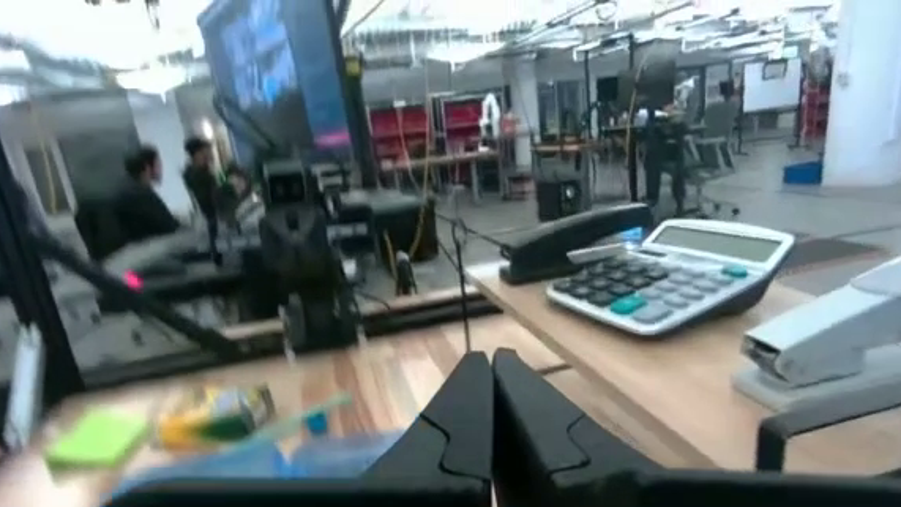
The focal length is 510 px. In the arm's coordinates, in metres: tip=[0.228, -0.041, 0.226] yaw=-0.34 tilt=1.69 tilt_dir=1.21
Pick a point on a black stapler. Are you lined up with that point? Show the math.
Black stapler: pixel (538, 251)
Where the gripper would land if lowered straight down: below the picture
Offset right in the picture ≈ 0.083 m
Offset up in the picture ≈ 0.373 m
Picture right, in the arm's axes = (cos(yaw), sin(yaw)) = (cos(-0.34), sin(-0.34)) = (0.943, -0.333)
Picture up, in the arm's axes = (-sin(yaw), cos(yaw)) = (0.333, 0.943)
Move = offset right × picture right + offset up × picture up = 0.083 × (0.943, -0.333) + 0.373 × (0.333, 0.943) = (0.202, 0.324) m
Goal = tip + move = (0.228, -0.041) + (0.202, 0.324) = (0.430, 0.283) m
Length of the move = √(0.202² + 0.324²) = 0.382 m
Lined up (within 0.02 m)? 0.382 ≥ 0.02, so no
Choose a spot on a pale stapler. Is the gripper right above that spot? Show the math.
Pale stapler: pixel (843, 346)
Where the gripper would land if lowered straight down: below the picture
Offset right in the picture ≈ 0.177 m
Offset up in the picture ≈ 0.125 m
Picture right, in the arm's axes = (cos(yaw), sin(yaw)) = (cos(-0.34), sin(-0.34)) = (0.943, -0.333)
Picture up, in the arm's axes = (-sin(yaw), cos(yaw)) = (0.333, 0.943)
Move = offset right × picture right + offset up × picture up = 0.177 × (0.943, -0.333) + 0.125 × (0.333, 0.943) = (0.209, 0.059) m
Goal = tip + move = (0.228, -0.041) + (0.209, 0.059) = (0.437, 0.018) m
Length of the move = √(0.209² + 0.059²) = 0.217 m
Lined up (within 0.02 m)? 0.217 ≥ 0.02, so no
